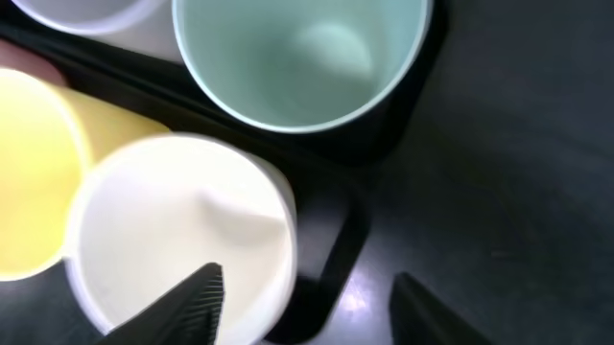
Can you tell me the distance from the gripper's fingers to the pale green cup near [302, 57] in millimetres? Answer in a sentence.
The gap from the gripper tips to the pale green cup near [302, 57] is around 113 mm.
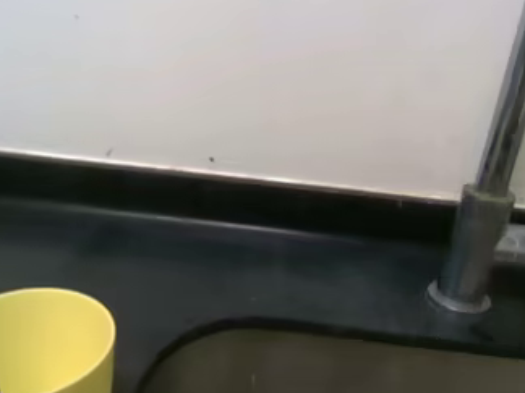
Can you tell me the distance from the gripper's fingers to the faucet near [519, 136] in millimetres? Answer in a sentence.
The gap from the gripper tips to the faucet near [519, 136] is around 347 mm.
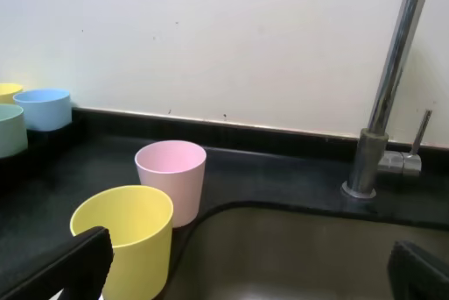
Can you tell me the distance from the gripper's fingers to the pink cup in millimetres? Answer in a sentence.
The gap from the gripper tips to the pink cup is around 206 mm.
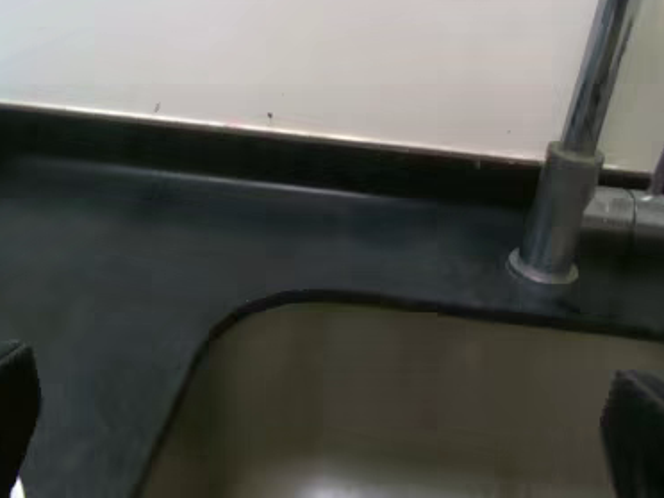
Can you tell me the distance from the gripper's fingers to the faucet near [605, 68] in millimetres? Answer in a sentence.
The gap from the gripper tips to the faucet near [605, 68] is around 342 mm.
